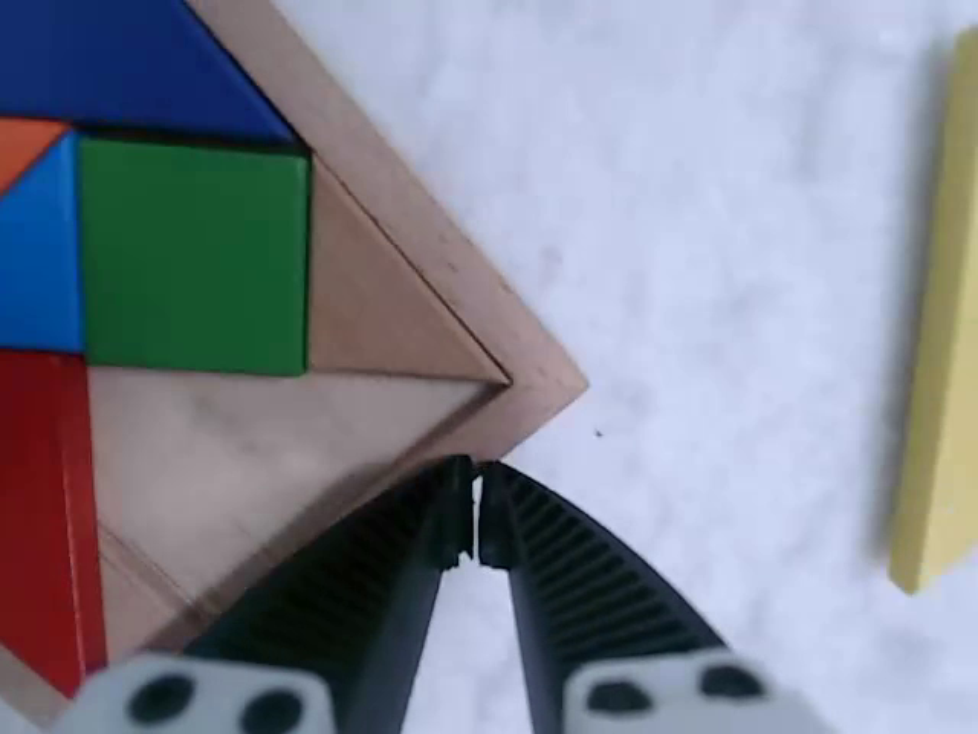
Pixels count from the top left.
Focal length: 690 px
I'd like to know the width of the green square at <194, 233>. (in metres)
Approximately 0.04 metres
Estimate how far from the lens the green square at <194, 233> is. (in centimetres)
Approximately 12 centimetres
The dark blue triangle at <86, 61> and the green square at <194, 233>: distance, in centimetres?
Approximately 3 centimetres
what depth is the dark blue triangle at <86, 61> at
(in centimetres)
Approximately 11 centimetres
